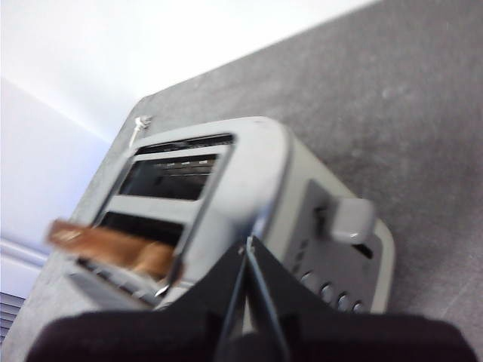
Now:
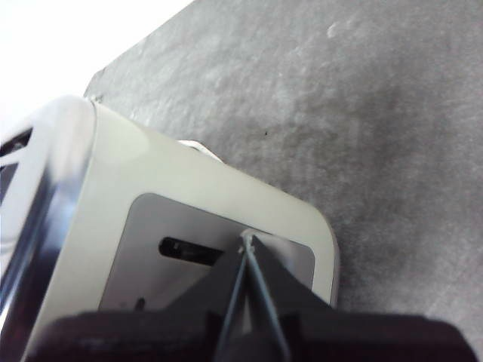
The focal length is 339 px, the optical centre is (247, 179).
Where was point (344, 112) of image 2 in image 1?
[396, 152]
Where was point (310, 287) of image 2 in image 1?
[379, 265]
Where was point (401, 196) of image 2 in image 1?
[441, 214]
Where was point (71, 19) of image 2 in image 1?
[141, 50]
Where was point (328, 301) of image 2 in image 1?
[388, 279]
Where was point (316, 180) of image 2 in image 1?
[371, 199]
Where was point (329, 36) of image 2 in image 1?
[384, 96]
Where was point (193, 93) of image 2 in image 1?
hidden
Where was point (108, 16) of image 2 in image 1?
[175, 53]
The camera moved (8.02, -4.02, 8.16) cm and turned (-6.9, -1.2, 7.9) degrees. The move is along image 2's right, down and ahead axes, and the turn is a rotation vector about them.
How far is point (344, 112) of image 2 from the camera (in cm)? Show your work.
Match in image 1: (396, 152)
Lens distortion: small
With the camera's turn undone = (396, 152) rotated by (6.9, 1.2, -7.9) degrees = (400, 88)
Parallax in x = 400 - 344 = 56 px
Pixels from centre = 400 - 247 = 153 px
Depth = (focal length * move right - pixels from centre * move ahead) / parallax = (339 * 8.02 - 153 * 8.16) / 56 = (2718.78 - 1248.48) / 56 = 1470.3 / 56 = 26.3 cm
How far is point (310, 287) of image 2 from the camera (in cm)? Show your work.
Match in image 1: (379, 265)
Lens distortion: small
With the camera's turn undone = (379, 265) rotated by (6.9, 1.2, -7.9) degrees = (392, 204)
Parallax in y = 204 - 287 = -83 px
Pixels from centre = 204 - 179 = 25 px
Depth = (focal length * move down - pixels from centre * move ahead) / parallax = (339 * (-4.02) - 25 * 8.16) / (-83) = (-1362.78 - 204) / (-83) = -1566.78 / (-83) = 18.9 cm
